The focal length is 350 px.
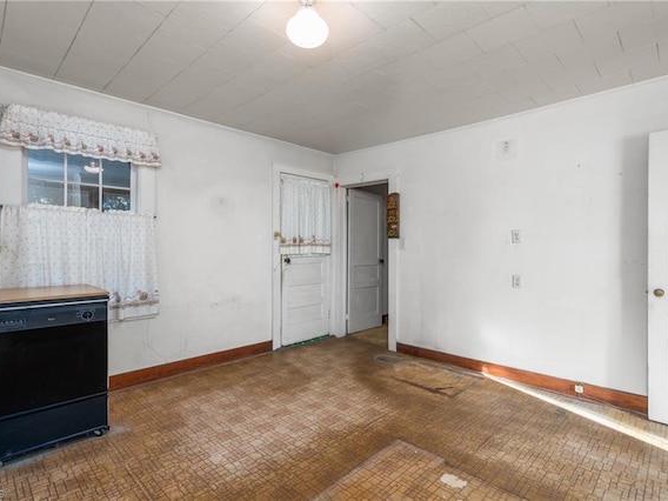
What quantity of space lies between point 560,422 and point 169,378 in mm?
3420

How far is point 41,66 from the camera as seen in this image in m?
2.57

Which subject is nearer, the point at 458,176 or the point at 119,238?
the point at 119,238

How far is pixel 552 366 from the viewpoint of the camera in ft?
10.7

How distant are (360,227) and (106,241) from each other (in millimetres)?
3407

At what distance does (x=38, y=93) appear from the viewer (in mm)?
2762

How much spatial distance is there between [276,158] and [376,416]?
318cm

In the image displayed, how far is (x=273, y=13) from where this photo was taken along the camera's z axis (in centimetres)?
195

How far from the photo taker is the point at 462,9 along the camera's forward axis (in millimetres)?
1933

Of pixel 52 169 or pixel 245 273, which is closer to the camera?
pixel 52 169

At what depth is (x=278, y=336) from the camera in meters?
4.48

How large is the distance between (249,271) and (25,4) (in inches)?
112

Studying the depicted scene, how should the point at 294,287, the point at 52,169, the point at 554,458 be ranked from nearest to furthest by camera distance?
1. the point at 554,458
2. the point at 52,169
3. the point at 294,287

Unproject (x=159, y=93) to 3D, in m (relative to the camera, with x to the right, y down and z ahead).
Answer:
(-1.51, -1.36, 3.04)

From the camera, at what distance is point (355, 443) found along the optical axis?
2.35 m

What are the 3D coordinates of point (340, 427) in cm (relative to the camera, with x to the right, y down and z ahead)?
(5, 129, 256)

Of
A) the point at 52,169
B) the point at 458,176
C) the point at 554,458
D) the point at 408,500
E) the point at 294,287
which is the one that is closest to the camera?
the point at 408,500

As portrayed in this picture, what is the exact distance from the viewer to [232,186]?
4000 millimetres

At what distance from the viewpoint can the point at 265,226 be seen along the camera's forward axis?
4.33 metres

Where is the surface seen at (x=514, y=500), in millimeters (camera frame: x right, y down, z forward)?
(932, 1292, 1827)

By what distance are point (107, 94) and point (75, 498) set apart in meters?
3.00

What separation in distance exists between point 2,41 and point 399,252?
390 cm

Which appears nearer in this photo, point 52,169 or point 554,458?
point 554,458
